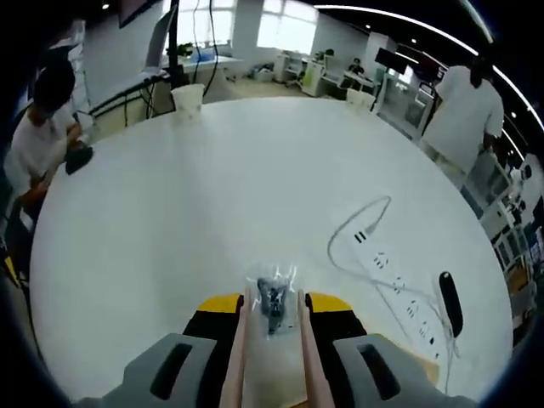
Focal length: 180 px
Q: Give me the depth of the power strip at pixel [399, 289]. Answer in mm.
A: 172 millimeters
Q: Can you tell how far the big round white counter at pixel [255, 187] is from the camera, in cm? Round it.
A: 24 centimeters
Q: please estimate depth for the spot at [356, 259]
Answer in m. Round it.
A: 0.19 meters
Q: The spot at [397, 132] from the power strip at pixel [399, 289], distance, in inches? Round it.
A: 26 inches
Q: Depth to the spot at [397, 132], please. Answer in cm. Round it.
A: 55 centimeters
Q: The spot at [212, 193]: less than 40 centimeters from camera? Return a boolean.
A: true
